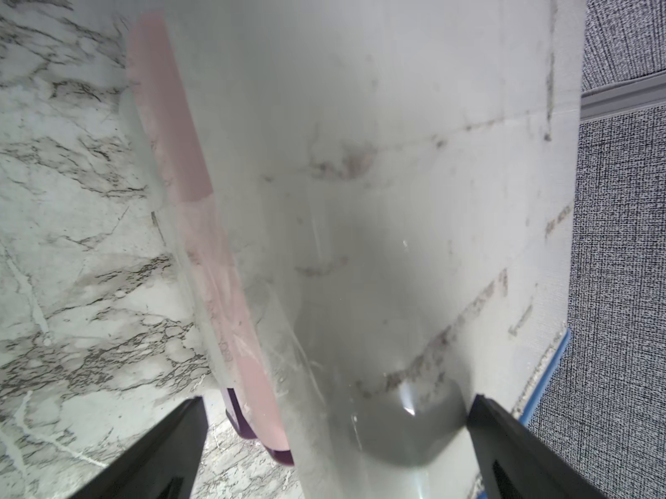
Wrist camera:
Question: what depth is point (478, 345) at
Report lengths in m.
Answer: Its depth is about 0.098 m.

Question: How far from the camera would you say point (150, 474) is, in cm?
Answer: 6.7 cm from the camera.

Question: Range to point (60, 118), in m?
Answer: Close to 0.186 m.

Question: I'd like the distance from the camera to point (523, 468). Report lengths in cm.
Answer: I'd estimate 6.8 cm.

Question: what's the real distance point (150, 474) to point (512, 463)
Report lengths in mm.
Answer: They're about 92 mm apart.

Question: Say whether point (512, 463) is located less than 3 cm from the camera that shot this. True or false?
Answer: False

